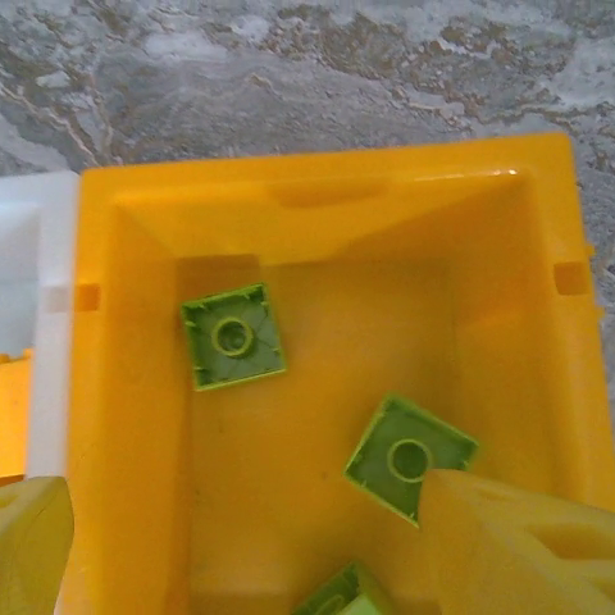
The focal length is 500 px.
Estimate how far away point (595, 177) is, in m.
0.185
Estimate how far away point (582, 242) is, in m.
0.109
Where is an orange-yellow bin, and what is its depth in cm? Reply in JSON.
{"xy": [424, 272], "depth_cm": 18.3}
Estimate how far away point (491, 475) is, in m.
0.149
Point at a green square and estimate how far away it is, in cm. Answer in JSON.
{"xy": [231, 327], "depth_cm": 17.4}
